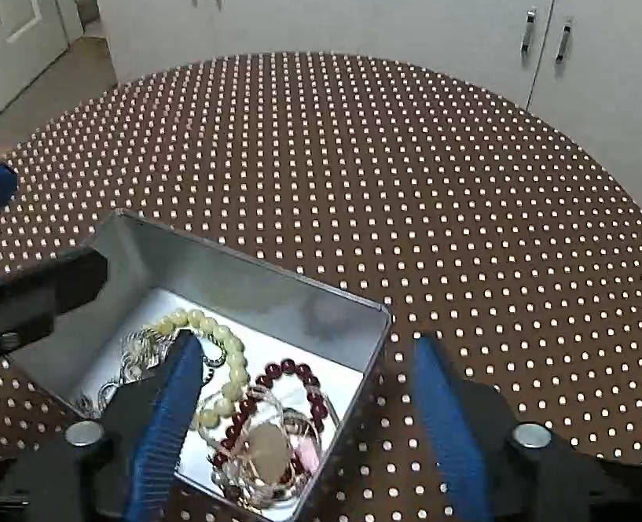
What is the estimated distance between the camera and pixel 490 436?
0.264ft

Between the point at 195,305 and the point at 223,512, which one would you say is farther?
the point at 195,305

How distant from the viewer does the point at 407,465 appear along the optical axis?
210 mm

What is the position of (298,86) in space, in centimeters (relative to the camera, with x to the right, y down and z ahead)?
(-2.0, -15.3, 40.7)

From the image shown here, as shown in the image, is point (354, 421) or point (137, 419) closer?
point (137, 419)

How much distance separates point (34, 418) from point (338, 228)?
0.212 metres

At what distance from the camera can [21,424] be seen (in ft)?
0.710

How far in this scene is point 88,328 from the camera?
0.228m

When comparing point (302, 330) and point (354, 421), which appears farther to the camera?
point (302, 330)

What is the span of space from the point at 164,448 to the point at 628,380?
24.7 cm

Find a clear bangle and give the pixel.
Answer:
(260,448)

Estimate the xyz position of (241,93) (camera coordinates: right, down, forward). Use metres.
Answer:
(-0.069, -0.145, 0.400)

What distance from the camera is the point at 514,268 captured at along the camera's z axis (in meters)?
0.279

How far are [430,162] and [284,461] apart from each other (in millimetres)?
233

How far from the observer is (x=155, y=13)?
1071 mm

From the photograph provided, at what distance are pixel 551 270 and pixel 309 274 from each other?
15.0 centimetres

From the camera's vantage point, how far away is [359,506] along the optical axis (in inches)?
7.83

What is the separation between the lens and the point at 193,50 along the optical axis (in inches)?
44.25
